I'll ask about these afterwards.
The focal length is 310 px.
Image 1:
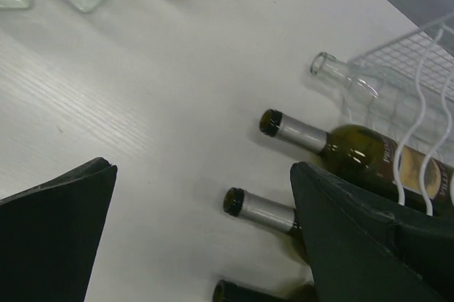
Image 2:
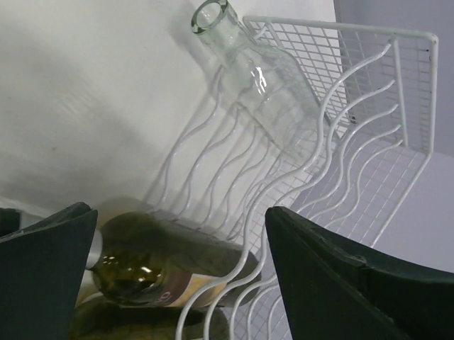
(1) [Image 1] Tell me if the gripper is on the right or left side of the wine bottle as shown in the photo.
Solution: left
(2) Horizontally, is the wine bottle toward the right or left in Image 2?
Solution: left
